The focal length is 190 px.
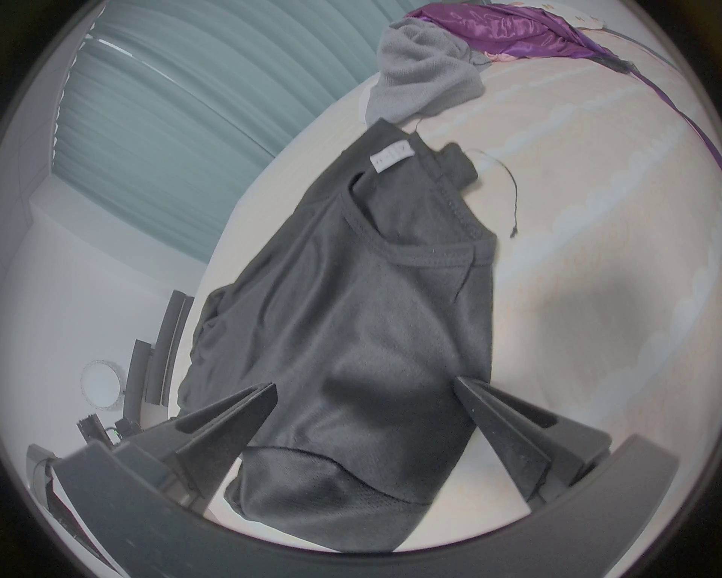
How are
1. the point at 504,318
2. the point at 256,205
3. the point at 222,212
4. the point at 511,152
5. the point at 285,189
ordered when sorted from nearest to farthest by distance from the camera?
the point at 504,318, the point at 511,152, the point at 285,189, the point at 256,205, the point at 222,212

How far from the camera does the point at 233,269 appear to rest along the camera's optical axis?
15.19 inches

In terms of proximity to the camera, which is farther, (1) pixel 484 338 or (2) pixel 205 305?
(2) pixel 205 305

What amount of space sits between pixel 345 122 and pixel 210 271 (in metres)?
0.718

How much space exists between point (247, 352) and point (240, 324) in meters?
0.057

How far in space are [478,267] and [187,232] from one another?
2.498m

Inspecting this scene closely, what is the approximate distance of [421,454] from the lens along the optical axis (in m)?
0.069

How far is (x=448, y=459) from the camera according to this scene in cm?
6.4

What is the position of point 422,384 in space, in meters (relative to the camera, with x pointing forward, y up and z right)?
(0.085, -0.045, 0.030)

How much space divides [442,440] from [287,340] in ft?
0.393

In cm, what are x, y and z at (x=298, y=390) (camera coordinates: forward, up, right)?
(11.9, -6.7, -4.1)

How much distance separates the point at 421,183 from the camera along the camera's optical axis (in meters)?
0.123

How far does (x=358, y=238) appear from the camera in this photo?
0.449 ft

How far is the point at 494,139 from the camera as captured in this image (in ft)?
0.366

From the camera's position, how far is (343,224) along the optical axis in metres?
0.135

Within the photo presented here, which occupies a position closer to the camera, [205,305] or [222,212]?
[205,305]

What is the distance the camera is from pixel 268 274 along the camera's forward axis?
22.3 centimetres

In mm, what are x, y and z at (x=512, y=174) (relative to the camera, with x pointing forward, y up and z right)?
(95, 75, 99)

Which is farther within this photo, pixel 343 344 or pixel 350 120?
pixel 350 120

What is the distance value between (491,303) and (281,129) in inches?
63.37

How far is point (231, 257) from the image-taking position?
45.4 centimetres

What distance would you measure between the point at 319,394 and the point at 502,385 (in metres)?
0.096

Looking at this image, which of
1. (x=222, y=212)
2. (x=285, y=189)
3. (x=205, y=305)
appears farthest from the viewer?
(x=222, y=212)
